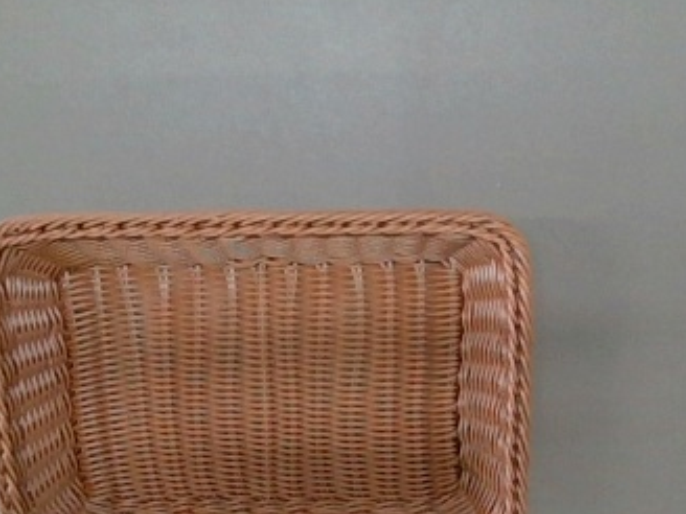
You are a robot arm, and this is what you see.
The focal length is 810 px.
The spot at x=456, y=479 from the spot at x=599, y=90, distance? Give it in centimetres. Leave out the unit.
=> 27.8
What's the range from the camera to the spot at x=657, y=398? Give it in centimetres. Leave out the unit.
=> 55.7
Let me know whether the spot at x=599, y=90 is farther from the camera than 32 centimetres.
=> yep
What depth would a depth sensor at the camera report for the spot at x=421, y=412? Give it in centimetres. Leave out the unit.
=> 55.5
What's the z-distance of the spot at x=436, y=460 from the camera? Give it in centimetres. Leave out the unit.
=> 55.8
Where along the depth axis is the spot at x=574, y=412, counting from the camera? Give it in centimetres. Leave out the unit.
=> 55.8
how far away is the spot at x=657, y=398 from the spot at x=421, y=412
Give it in centimetres. Leave out the unit.
=> 16.4
